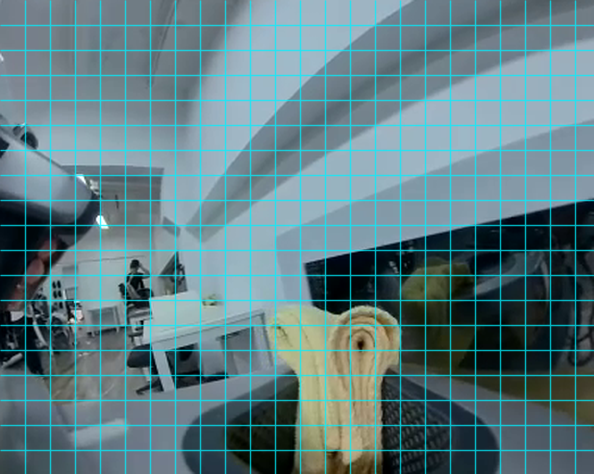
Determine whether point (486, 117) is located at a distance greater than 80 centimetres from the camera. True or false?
false
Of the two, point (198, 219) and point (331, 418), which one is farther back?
point (198, 219)
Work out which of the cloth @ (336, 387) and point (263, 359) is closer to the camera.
cloth @ (336, 387)
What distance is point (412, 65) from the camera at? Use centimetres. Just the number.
51
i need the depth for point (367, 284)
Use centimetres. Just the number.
16
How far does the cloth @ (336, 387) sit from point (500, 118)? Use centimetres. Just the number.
60
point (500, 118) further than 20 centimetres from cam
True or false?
true
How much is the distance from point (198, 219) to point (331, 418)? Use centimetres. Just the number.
206
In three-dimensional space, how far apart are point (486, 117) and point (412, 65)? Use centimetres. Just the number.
28
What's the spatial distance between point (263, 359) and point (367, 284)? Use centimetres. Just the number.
120
